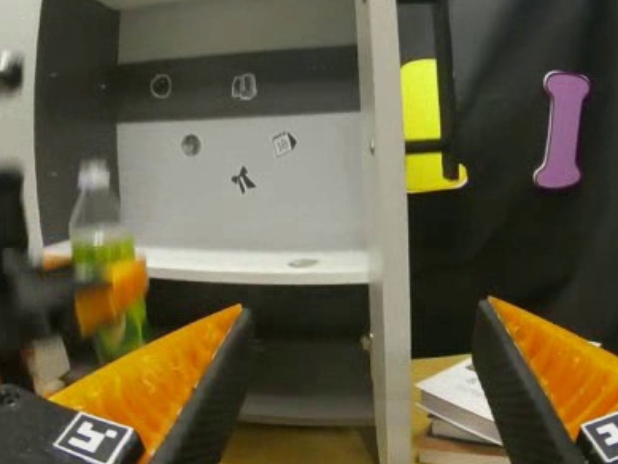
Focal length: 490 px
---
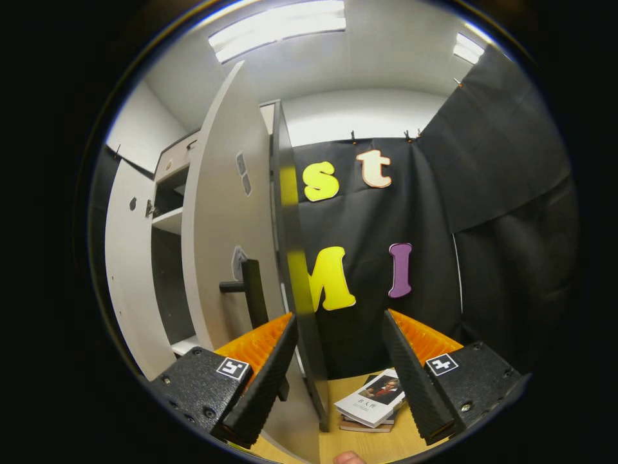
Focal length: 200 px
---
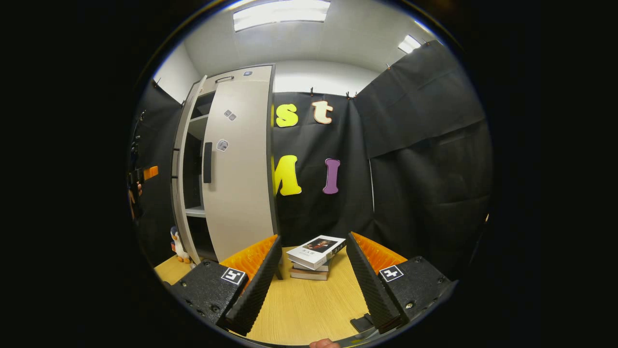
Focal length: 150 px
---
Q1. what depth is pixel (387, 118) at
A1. Approx. 0.840 m.

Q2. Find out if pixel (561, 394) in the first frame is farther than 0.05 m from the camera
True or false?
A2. True.

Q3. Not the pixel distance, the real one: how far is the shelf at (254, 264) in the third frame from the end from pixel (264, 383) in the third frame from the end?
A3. Approx. 0.198 m.

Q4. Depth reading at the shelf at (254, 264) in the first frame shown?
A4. Approx. 0.536 m.

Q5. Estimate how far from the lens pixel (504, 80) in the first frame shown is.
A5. Approx. 0.911 m.

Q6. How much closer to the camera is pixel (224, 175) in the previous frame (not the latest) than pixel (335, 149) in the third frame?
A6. 0.919 m.

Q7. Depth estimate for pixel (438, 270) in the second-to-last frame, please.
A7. Approx. 0.802 m.

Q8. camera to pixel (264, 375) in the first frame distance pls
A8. Approx. 0.622 m.

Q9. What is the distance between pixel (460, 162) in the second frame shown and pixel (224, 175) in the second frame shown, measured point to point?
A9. Approx. 0.999 m.

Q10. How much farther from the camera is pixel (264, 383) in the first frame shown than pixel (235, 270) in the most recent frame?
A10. 0.530 m.

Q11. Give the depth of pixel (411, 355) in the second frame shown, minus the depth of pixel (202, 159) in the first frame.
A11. -0.684 m.

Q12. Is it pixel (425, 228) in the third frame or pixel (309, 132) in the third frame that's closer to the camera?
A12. Pixel (425, 228) in the third frame.

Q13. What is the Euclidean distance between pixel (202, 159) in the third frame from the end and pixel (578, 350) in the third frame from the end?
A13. Approx. 0.708 m.

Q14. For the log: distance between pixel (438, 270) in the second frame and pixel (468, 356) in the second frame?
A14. Approx. 0.957 m.

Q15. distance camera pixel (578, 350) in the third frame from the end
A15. Approx. 0.110 m.

